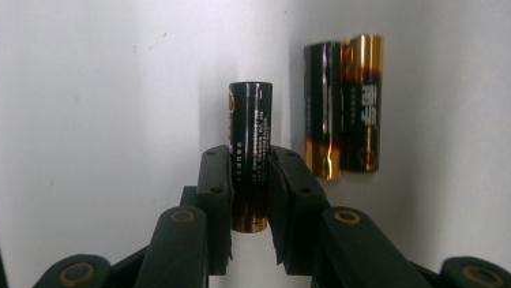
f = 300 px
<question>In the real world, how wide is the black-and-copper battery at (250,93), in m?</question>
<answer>My estimate is 0.012 meters.</answer>
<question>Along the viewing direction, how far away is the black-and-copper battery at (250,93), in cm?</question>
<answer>It's roughly 8.8 centimeters from the lens.</answer>
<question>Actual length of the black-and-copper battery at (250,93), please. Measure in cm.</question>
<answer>Roughly 4.9 centimeters.</answer>
